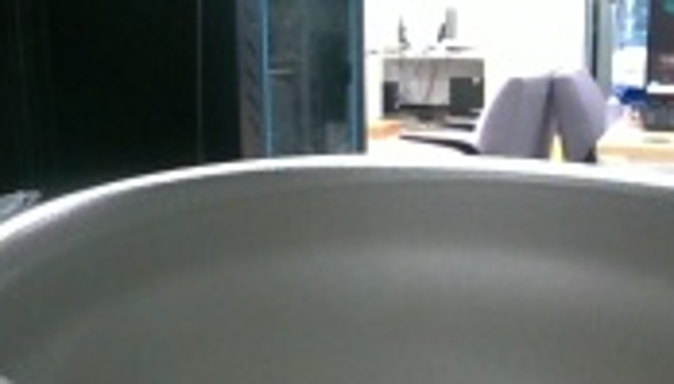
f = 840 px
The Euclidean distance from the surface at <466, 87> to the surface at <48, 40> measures 382 cm.
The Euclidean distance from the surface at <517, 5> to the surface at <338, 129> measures 317 cm.
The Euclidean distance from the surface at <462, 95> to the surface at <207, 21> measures 378 cm.
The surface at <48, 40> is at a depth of 147 cm.
